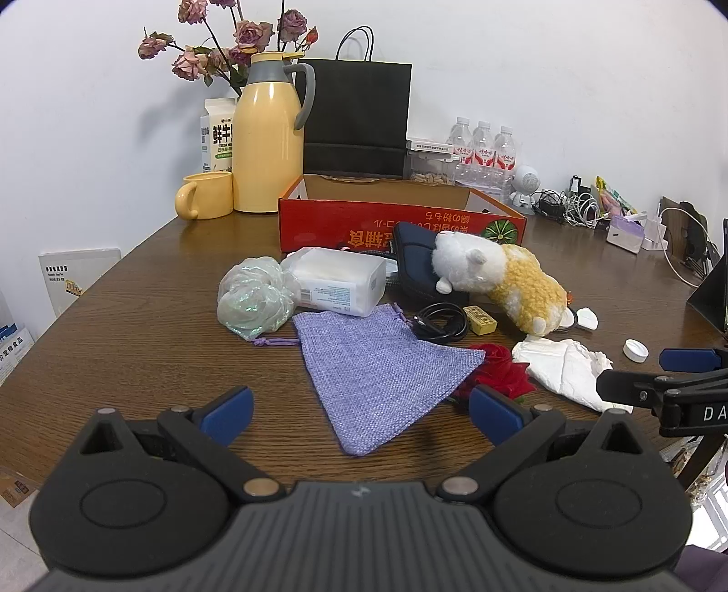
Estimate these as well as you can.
In this photo, does the spot at pixel (x=301, y=459) lie less than 20 cm from the point the shot was taken from?
yes
From this vantage point, how far off is the spot at pixel (x=447, y=169)?
71.4 cm
distance camera the spot at pixel (x=401, y=129)
67.1 cm
